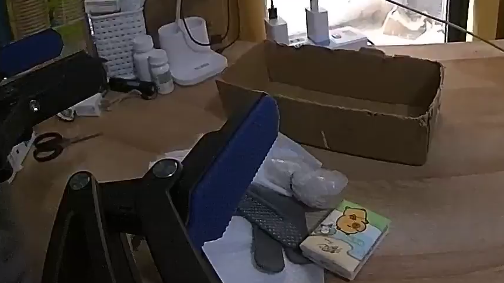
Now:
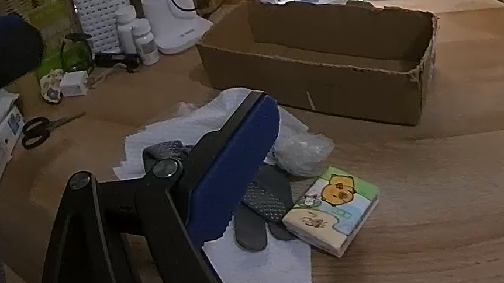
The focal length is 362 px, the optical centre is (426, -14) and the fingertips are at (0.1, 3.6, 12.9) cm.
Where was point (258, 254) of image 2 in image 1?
[276, 276]
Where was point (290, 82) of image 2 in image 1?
[305, 122]
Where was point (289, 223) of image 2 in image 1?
[305, 248]
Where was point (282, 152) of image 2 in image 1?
[300, 185]
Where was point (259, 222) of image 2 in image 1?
[277, 247]
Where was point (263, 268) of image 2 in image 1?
out of view
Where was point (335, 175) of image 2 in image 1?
[349, 208]
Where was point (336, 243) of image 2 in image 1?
[349, 266]
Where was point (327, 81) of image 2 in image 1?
[341, 123]
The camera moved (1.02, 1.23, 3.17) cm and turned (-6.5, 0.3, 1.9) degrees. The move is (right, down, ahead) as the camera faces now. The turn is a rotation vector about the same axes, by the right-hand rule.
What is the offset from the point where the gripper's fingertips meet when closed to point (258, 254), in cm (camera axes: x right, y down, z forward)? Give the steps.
Match in image 1: (276, 276)
Lens distortion: too large to triangulate
Estimated depth ≈ 18.1 cm
Right of the camera ≈ -11.8 cm
Down from the camera ≈ 18.9 cm
Offset = (right, down, depth) − fingertips = (-11.8, 18.9, 18.1) − (0.1, 3.6, 12.9) = (-11.9, 15.3, 5.2) cm
Between the fingers? no
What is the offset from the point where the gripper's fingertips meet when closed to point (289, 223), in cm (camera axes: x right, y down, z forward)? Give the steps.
Match in image 1: (305, 248)
Lens distortion: too large to triangulate
Estimated depth ≈ 19.8 cm
Right of the camera ≈ -9.5 cm
Down from the camera ≈ 16.4 cm
Offset = (right, down, depth) − fingertips = (-9.5, 16.4, 19.8) − (0.1, 3.6, 12.9) = (-9.6, 12.8, 6.9) cm
Between the fingers? no
